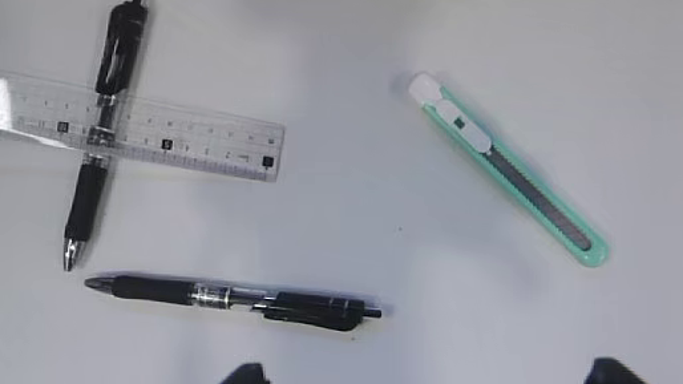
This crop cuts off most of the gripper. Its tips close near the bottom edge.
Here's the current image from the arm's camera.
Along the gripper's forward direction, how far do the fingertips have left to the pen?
around 18.3 centimeters
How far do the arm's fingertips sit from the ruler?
around 26.8 centimeters
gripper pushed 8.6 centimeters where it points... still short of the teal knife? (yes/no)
yes
